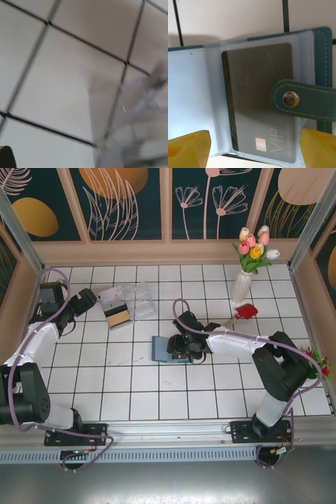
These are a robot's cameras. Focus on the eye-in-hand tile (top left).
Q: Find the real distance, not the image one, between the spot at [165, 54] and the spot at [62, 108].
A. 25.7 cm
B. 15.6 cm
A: B
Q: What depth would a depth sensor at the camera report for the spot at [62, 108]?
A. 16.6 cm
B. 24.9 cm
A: B
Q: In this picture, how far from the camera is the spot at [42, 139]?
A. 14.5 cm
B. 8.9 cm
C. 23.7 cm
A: C
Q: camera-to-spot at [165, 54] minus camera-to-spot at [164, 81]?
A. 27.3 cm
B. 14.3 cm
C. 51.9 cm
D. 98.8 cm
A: B
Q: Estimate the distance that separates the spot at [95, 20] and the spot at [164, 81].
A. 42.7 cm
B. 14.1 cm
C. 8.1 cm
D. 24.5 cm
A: B
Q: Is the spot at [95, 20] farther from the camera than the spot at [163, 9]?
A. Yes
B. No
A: B
